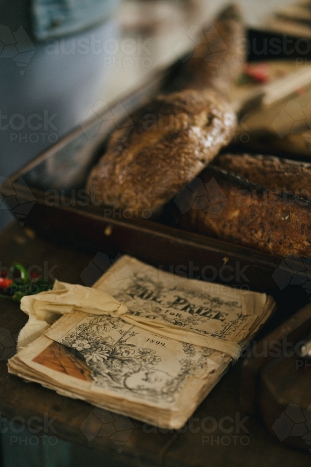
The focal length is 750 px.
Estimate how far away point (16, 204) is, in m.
0.685
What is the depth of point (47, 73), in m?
0.838
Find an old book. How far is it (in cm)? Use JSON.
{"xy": [140, 349], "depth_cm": 56.5}
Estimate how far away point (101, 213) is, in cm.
65.3
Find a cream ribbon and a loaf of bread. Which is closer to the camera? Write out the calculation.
Cream ribbon: at (103, 305), depth ≈ 59.6 cm
Loaf of bread: at (170, 134), depth ≈ 69.5 cm
Depths: 59.6 < 69.5
Answer: cream ribbon
